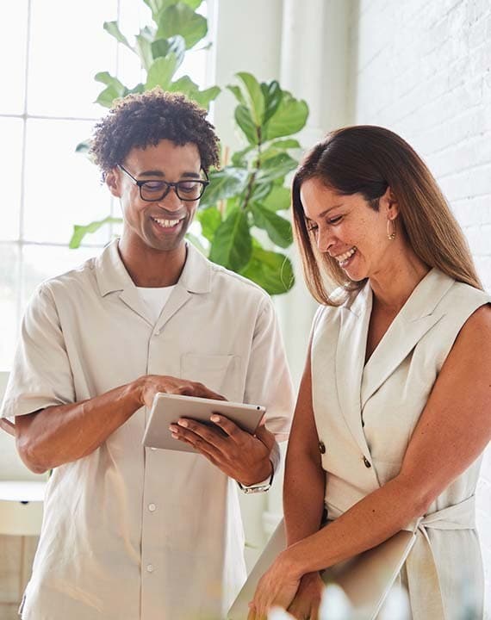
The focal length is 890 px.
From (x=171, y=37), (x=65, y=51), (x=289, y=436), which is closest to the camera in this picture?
(x=289, y=436)

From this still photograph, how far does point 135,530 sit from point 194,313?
0.49 m

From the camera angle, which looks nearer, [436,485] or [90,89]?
[436,485]

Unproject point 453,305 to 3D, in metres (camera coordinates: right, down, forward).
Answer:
(0.37, -0.01, 1.57)

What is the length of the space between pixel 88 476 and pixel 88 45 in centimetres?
269

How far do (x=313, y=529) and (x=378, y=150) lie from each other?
0.72 metres

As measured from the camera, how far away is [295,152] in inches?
140

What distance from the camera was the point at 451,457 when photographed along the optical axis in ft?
4.95

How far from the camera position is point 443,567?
1.57m

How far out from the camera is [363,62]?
3.47 m

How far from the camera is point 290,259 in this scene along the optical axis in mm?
3289

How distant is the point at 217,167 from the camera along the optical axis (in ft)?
7.08

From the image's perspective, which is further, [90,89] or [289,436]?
[90,89]

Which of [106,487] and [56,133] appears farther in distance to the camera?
[56,133]

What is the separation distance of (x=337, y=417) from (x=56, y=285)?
2.31 ft

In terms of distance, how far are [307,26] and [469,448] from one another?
2.52 m

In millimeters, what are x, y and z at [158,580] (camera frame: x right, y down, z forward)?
(-184, 571, 1872)

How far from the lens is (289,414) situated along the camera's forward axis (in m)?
2.00

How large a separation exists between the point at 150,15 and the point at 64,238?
1.08 m

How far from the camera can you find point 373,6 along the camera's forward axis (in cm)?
335

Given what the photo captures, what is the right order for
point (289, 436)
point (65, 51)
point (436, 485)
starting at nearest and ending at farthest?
point (436, 485)
point (289, 436)
point (65, 51)

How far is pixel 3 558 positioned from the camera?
3.63 metres

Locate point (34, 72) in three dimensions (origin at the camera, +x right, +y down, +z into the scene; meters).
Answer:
(-0.96, -1.08, 4.04)
